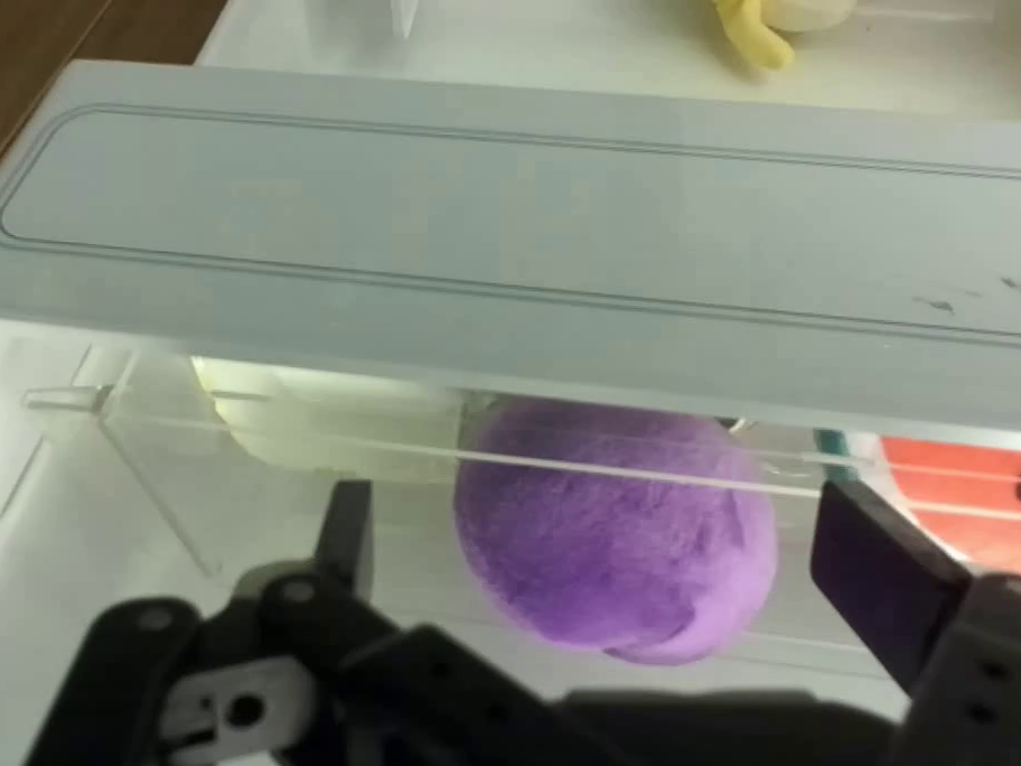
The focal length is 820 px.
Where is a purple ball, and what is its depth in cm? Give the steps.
Pixel: (606, 549)
Endpoints: (455, 516), (776, 550)
Size in the image = sqrt((776 - 455)**2 + (550 - 516)**2) = 323 px
Physical size ~ 7.4 cm
Depth = focal length * physical size / size in the image = 820 * 7.4 / 323 = 18.8 cm
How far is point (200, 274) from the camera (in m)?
0.170
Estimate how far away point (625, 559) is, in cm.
17.9
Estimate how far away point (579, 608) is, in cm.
18.4
